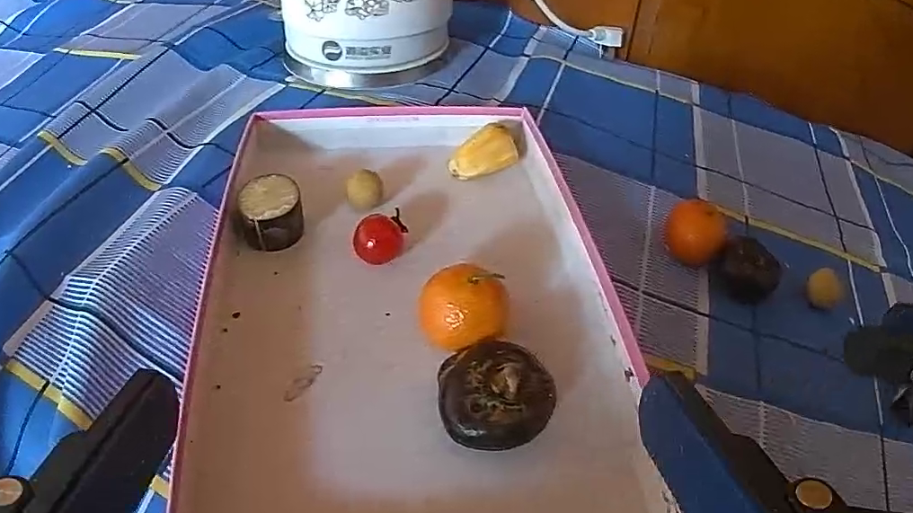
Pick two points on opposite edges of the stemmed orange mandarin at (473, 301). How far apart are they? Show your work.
Actual span ≈ 4.1 cm
Edges: (419, 319), (507, 291)
Span in the image = √((507 - 419)² + (319 - 291)²) = 92 px
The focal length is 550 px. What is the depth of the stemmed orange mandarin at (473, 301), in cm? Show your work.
Distance from the camera = focal length × actual span / span in the image = 550 × 4.1 / 92 = 24.5 cm
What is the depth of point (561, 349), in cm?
25.6
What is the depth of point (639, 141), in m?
0.412
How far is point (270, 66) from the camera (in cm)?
48.2
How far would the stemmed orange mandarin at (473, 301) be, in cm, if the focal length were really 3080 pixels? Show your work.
Distance from the camera = focal length × actual span / span in the image = 3080 × 4.1 / 92 = 137.3 cm
